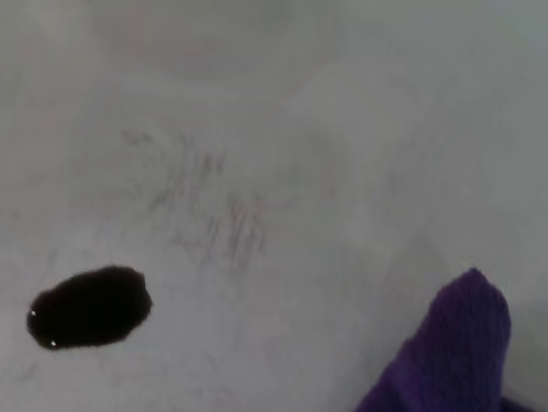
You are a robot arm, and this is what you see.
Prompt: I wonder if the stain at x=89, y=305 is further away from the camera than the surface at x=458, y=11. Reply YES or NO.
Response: NO

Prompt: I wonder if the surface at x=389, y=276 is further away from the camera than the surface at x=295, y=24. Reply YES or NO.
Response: NO

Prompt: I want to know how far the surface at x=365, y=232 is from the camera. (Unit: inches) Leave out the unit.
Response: 10.1

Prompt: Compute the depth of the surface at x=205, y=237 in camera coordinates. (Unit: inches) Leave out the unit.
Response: 9.8

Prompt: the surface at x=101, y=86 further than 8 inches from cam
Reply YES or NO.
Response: YES

